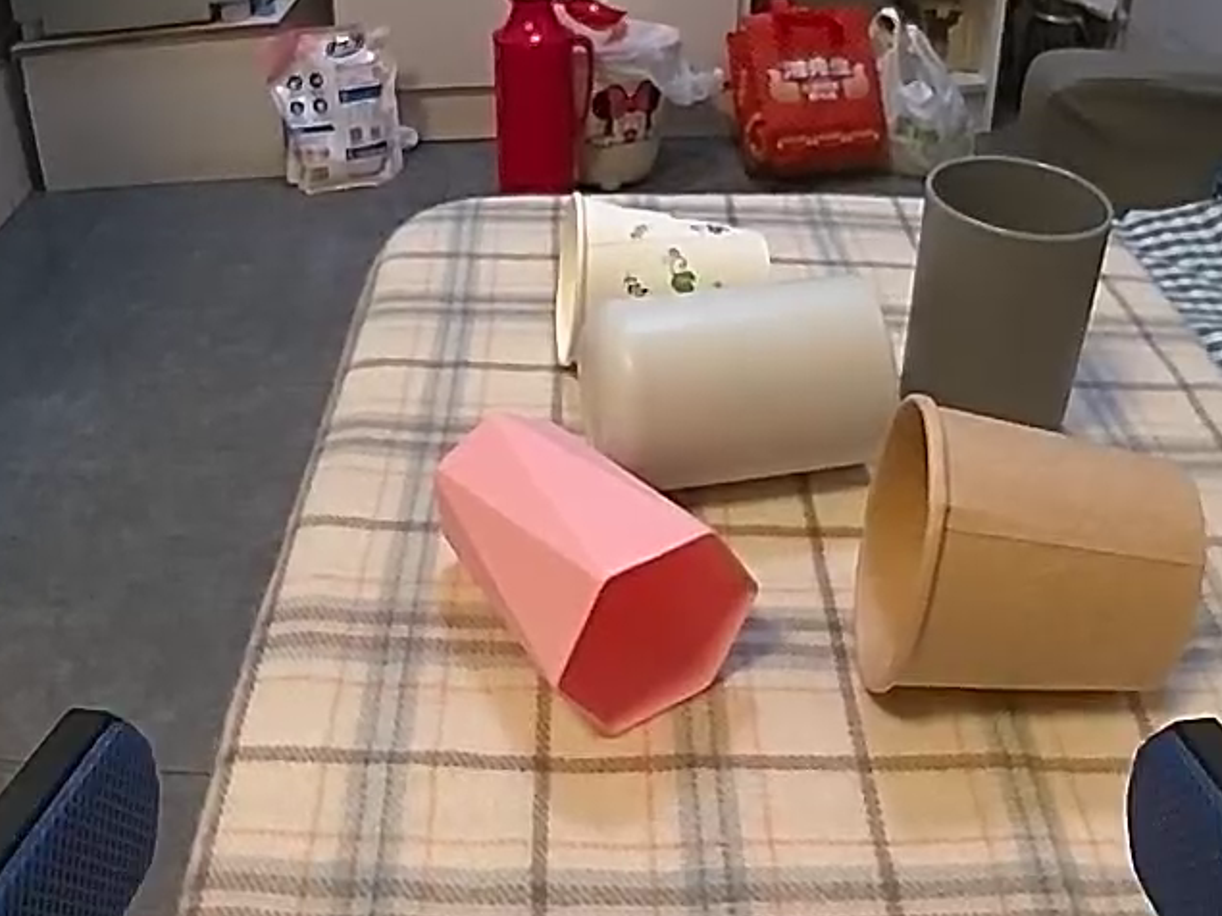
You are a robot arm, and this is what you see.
Suppose the printed white cup at pixel <655, 262> gets packed so it sits right over the grey cup at pixel <1007, 287>. In the photo, does the printed white cup at pixel <655, 262> move right or left?

Right.

To put a marker next to the brown paper cup at pixel <1026, 551> on the side farthest from the pink faceted cup at pixel <591, 570>, should it go on the left or right of the brown paper cup at pixel <1026, 551> in the photo?

Right.

If I flick the grey cup at pixel <1007, 287> sideways toward whichever left-or-right border of the image is closest, does it go right or left?

Right.

Suppose the robot picks up the pink faceted cup at pixel <591, 570>, then the brown paper cup at pixel <1026, 551>. Which way does its hand move between the picks, right or left?

Right.

